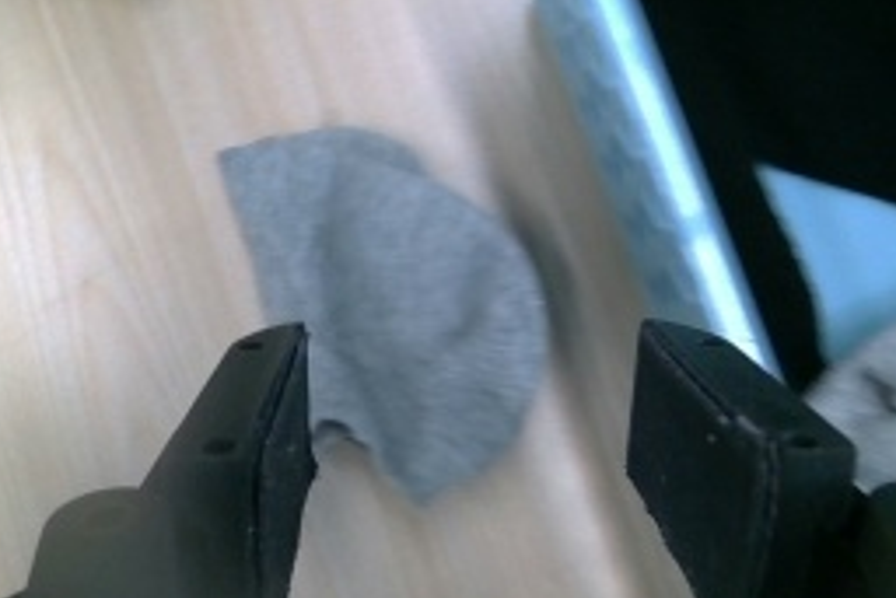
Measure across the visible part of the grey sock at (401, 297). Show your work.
Actual span ≈ 9.0 cm
Endpoints: (346, 130), (462, 478)
Span in the image = sqrt((462 - 346)^2 + (478 - 130)^2) = 367 px
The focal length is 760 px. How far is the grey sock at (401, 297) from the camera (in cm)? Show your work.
Depth = focal length * actual span / span in the image = 760 * 9.0 / 367 = 18.6 cm
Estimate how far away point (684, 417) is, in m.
0.086
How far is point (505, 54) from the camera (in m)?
0.204
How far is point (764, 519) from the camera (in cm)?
7.1
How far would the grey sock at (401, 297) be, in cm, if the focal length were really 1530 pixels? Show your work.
Depth = focal length * actual span / span in the image = 1530 * 9.0 / 367 = 37.5 cm
